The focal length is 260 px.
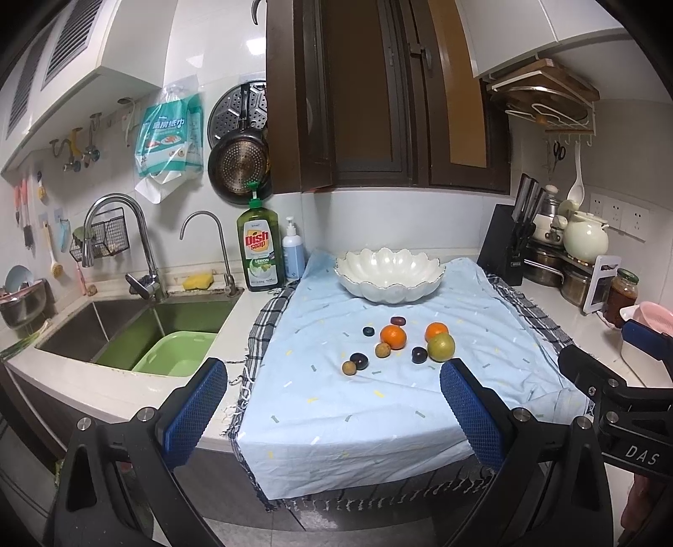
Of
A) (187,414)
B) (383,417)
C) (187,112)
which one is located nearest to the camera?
(187,414)

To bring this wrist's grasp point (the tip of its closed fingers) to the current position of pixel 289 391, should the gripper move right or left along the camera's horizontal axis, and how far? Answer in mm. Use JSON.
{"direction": "left", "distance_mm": 66}

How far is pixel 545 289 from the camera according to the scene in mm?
617

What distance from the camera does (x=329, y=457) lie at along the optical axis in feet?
0.941

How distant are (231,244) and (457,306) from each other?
677 mm

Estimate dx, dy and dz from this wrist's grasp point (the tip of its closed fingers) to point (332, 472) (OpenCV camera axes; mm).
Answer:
(-1, 229, 168)

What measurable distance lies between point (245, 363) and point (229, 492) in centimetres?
25.1

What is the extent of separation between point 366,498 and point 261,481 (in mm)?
243

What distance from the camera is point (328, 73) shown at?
0.604m

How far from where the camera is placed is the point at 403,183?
0.831 meters

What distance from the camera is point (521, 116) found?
49.3cm

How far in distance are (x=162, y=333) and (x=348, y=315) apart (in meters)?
0.649

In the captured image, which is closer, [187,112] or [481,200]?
[187,112]

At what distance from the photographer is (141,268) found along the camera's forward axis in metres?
0.781

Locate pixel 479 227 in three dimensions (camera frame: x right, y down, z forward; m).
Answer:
(0.506, -0.203, 0.775)

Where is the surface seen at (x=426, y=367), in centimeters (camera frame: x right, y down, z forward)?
(15.3, 13.2, 39.0)

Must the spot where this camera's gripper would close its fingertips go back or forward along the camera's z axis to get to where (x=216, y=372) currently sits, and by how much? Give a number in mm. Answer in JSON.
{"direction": "back", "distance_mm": 30}

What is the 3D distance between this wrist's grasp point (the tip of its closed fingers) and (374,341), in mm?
355

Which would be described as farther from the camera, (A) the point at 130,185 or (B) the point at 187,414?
(A) the point at 130,185

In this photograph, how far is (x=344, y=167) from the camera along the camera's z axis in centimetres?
83.3

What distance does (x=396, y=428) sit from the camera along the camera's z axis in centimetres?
28.9

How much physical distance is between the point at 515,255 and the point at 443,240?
250 millimetres

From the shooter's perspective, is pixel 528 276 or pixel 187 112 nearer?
pixel 187 112

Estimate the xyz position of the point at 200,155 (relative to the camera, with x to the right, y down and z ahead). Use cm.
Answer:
(-40.5, -39.7, 63.7)

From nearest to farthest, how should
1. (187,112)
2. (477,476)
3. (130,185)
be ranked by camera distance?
(477,476), (187,112), (130,185)

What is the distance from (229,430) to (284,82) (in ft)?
1.894

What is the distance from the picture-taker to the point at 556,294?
0.577 m
